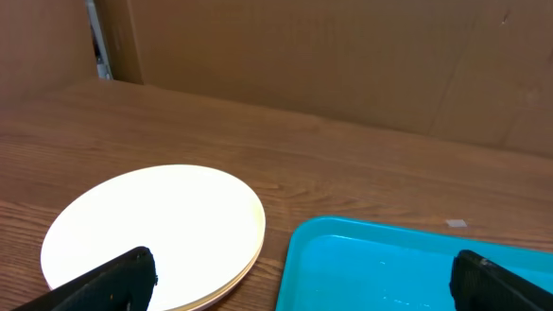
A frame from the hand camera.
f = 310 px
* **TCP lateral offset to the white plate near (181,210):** left: 0.13 m
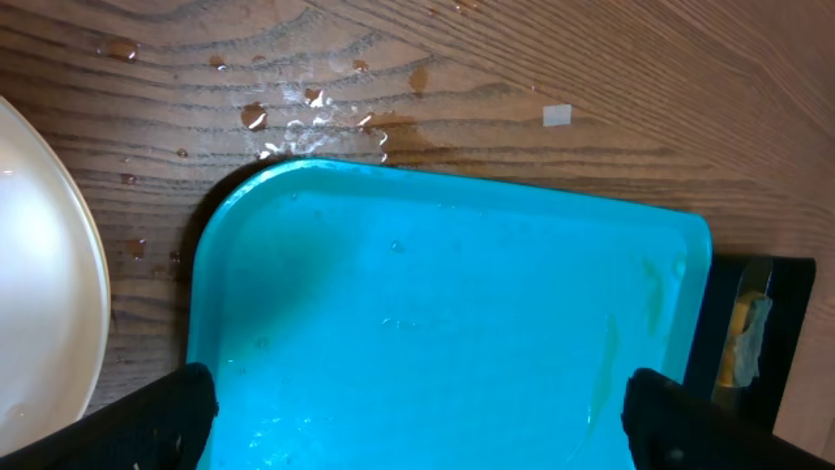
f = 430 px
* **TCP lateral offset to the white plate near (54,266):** left: 0.12 m
